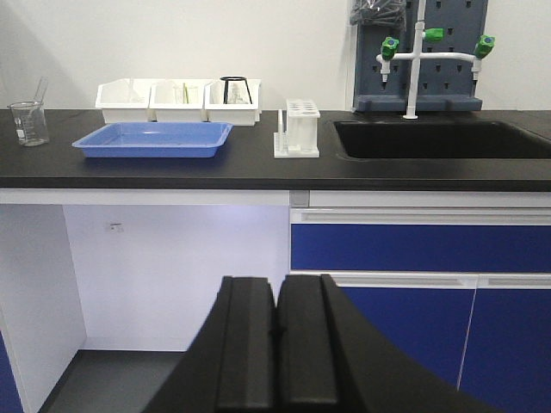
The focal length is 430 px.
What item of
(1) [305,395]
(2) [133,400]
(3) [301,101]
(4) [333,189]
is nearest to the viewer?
(1) [305,395]

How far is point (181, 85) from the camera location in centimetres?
141.3

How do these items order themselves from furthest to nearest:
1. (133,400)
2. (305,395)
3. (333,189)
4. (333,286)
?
1. (133,400)
2. (333,189)
3. (333,286)
4. (305,395)

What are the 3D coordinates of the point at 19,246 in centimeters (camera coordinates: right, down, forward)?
(-63.0, 12.5, 106.6)

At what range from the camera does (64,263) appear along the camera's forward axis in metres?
1.282

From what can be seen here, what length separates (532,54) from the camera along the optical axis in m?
1.405

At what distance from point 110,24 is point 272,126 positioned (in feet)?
2.218

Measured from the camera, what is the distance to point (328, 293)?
0.104 metres

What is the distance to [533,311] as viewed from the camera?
3.007 ft

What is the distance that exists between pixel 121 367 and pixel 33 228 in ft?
1.796

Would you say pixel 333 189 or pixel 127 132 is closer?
pixel 333 189

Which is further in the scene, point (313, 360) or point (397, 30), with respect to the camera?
point (397, 30)

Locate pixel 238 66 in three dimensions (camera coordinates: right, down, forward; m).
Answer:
(-0.125, -0.437, 1.457)

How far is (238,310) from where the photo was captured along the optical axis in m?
0.097

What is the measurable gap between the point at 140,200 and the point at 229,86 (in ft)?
1.867

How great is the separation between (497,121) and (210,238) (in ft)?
2.989

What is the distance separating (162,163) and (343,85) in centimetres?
78.6

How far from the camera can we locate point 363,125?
1293 millimetres

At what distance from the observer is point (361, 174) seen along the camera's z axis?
828 mm

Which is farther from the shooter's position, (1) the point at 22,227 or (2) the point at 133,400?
(2) the point at 133,400

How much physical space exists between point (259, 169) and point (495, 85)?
1.017 metres

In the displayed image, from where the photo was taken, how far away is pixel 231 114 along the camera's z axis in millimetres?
1241

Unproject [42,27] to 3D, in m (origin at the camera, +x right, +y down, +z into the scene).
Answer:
(-0.780, -0.562, 1.448)
